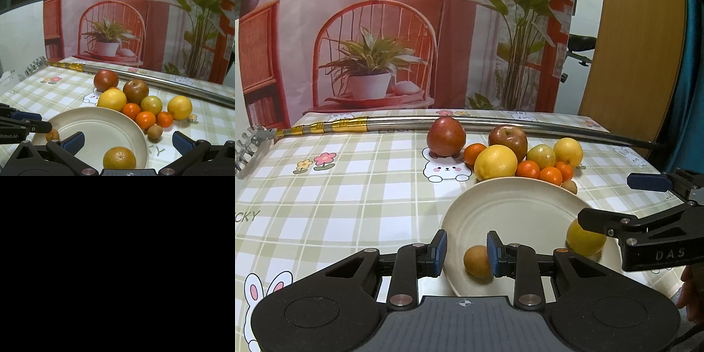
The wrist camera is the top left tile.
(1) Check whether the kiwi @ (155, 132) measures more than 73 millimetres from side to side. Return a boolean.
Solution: False
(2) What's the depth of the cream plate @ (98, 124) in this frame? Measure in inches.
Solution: I'd say 10.6 inches.
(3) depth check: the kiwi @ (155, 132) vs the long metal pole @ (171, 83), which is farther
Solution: That would be the long metal pole.
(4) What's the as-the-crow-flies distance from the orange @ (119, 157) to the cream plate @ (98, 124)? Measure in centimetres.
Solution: That's roughly 12.8 centimetres.
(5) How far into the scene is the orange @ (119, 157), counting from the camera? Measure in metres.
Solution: Estimated at 0.154 metres.
